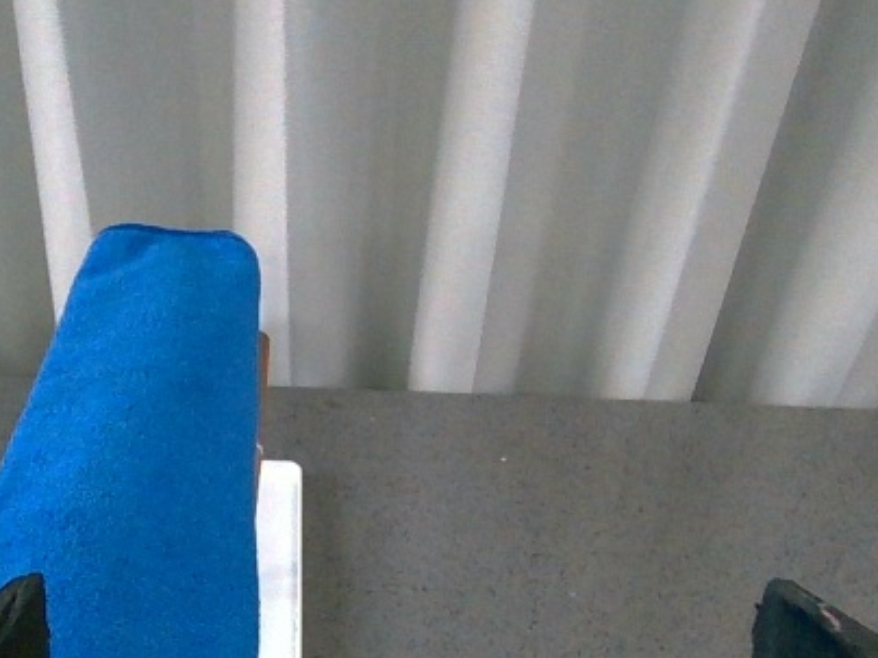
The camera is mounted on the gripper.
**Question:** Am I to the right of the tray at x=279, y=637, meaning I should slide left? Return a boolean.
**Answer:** True

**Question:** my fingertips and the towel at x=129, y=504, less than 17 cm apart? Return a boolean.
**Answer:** False

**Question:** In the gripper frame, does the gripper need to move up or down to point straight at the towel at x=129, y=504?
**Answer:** Go down.

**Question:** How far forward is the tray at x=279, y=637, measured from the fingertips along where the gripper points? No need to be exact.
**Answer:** The tray at x=279, y=637: 0.27 m.

